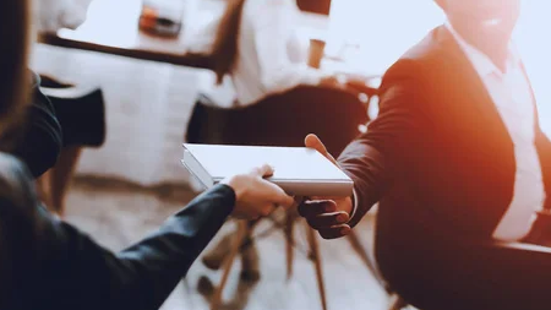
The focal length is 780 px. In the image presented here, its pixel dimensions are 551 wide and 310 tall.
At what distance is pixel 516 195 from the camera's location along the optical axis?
184 centimetres

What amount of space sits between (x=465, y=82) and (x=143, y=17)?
1.66 m

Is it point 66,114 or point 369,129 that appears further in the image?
point 66,114

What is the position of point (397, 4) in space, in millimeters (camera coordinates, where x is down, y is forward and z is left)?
(-724, 3727, -585)

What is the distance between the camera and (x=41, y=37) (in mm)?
2696

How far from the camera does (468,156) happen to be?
1724 millimetres

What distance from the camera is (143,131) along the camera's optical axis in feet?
11.9

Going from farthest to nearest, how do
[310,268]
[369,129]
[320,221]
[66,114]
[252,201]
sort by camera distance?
[310,268]
[66,114]
[369,129]
[320,221]
[252,201]

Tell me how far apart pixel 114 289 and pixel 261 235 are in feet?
6.06

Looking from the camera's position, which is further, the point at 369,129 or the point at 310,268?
the point at 310,268

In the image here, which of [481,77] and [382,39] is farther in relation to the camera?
[382,39]

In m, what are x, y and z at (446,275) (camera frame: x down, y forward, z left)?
(0.26, 1.67, -0.37)

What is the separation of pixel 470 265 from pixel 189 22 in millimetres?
2149

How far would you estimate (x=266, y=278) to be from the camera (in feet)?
9.52

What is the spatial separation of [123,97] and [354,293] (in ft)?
4.68

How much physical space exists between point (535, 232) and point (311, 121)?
85cm

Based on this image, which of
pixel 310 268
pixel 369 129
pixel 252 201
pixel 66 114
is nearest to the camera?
pixel 252 201

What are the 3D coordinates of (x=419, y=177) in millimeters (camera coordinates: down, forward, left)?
(49, 1710, -317)

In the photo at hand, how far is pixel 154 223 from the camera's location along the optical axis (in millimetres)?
3219

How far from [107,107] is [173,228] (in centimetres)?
264

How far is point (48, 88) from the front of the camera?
2.55 meters

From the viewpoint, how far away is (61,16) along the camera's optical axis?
2821 millimetres

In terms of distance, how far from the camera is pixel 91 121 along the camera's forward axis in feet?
8.45
